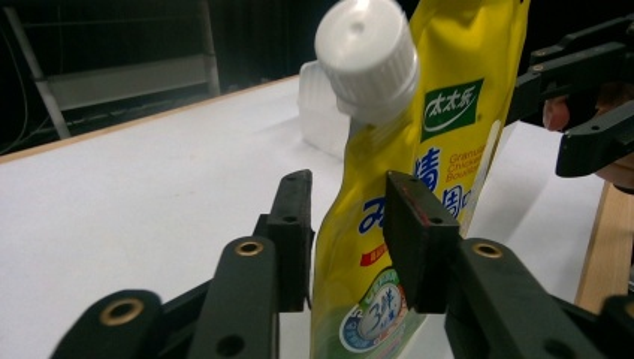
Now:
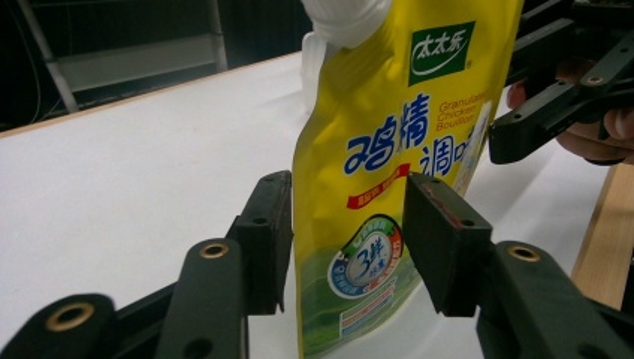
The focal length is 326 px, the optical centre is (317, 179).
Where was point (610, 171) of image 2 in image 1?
[602, 199]
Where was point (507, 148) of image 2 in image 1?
moved
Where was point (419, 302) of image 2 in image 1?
[423, 342]
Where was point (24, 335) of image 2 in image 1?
on the gripper
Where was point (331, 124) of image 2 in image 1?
moved
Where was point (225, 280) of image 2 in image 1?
on the gripper
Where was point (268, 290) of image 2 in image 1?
on the gripper
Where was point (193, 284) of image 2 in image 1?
on the gripper
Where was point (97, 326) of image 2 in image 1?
on the gripper
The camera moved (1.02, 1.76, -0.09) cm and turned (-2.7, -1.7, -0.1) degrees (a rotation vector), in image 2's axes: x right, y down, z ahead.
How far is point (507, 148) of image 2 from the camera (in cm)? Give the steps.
Same point in image 1: it moved, so can't triangulate
Depth by eye ≈ 17.6 cm
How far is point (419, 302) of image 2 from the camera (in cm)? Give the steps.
Same point in image 1: (423, 342)
Lens distortion: small
Without the rotation = (423, 342) rotated by (2.7, 1.7, 0.1) degrees = (431, 325)
Parallax in y = 325 - 302 = 23 px
Pixels from centre = 325 - 179 = 146 px
Depth = (focal length × move down - pixels from centre × move ahead) / parallax = (326 × 1.76 - 146 × (-0.09)) / 23 = (573.76 - (-13.14)) / 23 = 586.9 / 23 = 25.5 cm
